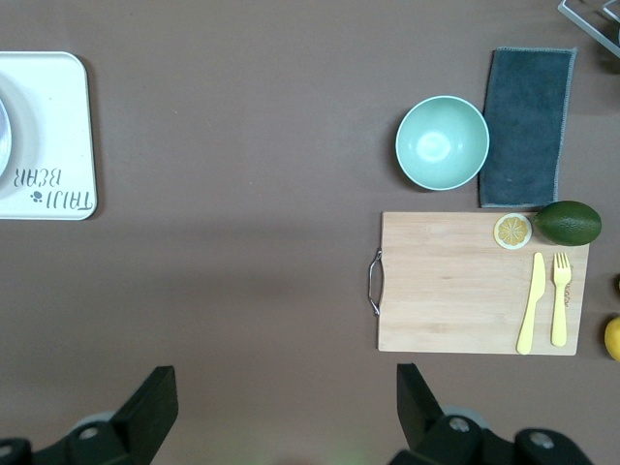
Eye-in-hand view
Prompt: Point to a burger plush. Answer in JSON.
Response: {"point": null}

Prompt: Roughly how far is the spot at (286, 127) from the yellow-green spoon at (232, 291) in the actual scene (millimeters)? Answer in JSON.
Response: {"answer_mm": null}

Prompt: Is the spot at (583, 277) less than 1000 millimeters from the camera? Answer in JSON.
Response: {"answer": true}

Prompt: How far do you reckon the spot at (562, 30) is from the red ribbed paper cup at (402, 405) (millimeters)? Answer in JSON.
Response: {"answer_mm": null}

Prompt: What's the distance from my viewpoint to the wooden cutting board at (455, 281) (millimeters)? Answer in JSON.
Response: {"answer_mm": 612}

